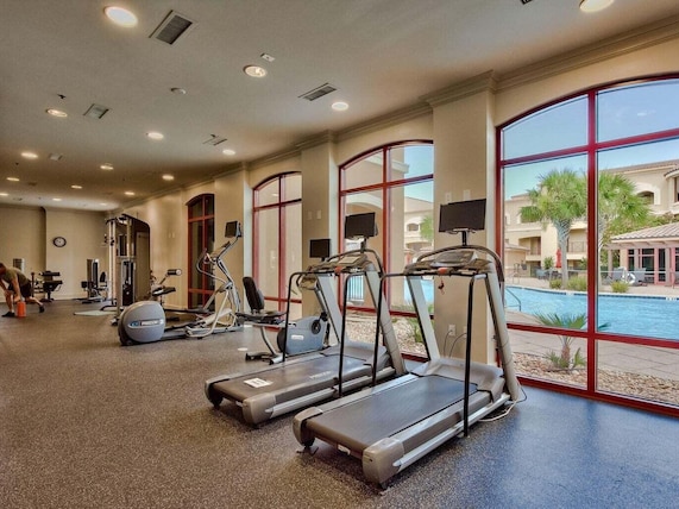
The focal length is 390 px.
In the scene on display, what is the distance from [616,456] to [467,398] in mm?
1075

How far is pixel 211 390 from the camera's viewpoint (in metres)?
3.61

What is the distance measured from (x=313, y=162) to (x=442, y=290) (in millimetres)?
3269

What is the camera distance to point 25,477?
8.14 feet

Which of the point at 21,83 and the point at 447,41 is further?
the point at 21,83

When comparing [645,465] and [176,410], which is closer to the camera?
[645,465]

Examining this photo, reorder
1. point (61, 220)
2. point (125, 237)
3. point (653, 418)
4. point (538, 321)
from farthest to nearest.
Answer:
point (61, 220) → point (125, 237) → point (538, 321) → point (653, 418)

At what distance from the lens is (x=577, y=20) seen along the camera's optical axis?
3276mm

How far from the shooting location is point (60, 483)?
2418mm

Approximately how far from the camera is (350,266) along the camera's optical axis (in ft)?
13.3

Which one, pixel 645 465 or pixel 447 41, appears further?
pixel 447 41

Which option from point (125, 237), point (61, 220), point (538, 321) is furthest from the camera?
point (61, 220)

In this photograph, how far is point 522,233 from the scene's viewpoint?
14.7 feet

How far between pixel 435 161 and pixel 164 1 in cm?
320

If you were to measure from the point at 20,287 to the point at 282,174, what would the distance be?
7.31m

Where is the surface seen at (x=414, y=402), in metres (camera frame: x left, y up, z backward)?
(-0.60, -1.18, -3.10)

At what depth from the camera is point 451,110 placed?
4.68m

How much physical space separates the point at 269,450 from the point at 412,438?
1057mm

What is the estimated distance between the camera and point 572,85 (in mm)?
3870

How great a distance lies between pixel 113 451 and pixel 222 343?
12.1 ft

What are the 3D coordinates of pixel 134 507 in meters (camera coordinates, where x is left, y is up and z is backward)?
(1.12, -1.39, -2.18)

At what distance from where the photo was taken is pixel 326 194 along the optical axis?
639 centimetres

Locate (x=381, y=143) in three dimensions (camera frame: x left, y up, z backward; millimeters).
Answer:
(-615, 1629, -5701)
